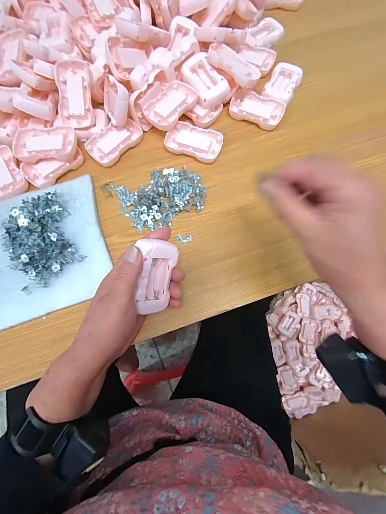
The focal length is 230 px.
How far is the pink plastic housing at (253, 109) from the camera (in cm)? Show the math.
Endpoints: (230, 100), (281, 118)
Real span ≈ 9.2 cm
Span in pixels = √((281 − 230)² + (118 − 100)²) = 54 px
Distance = focal length × real span ÷ span in pixels = 230 × 9.2 ÷ 54 = 39.2 cm
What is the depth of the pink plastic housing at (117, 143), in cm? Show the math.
Endpoints: (92, 158), (135, 122)
Real span ≈ 8.9 cm
Span in pixels = √((135 − 92)² + (158 − 122)²) = 56 px
Distance = focal length × real span ÷ span in pixels = 230 × 8.9 ÷ 56 = 36.6 cm
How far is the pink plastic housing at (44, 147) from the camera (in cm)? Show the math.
Endpoints: (12, 145), (77, 144)
Real span ≈ 9.9 cm
Span in pixels = √((77 − 12)² + (145 − 144)²) = 65 px
Distance = focal length × real span ÷ span in pixels = 230 × 9.9 ÷ 65 = 35.0 cm
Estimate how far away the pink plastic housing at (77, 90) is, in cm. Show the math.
Endpoints: (71, 60), (78, 128)
Real span ≈ 10.7 cm
Span in pixels = √((78 − 71)² + (128 − 60)²) = 68 px
Distance = focal length × real span ÷ span in pixels = 230 × 10.7 ÷ 68 = 36.2 cm
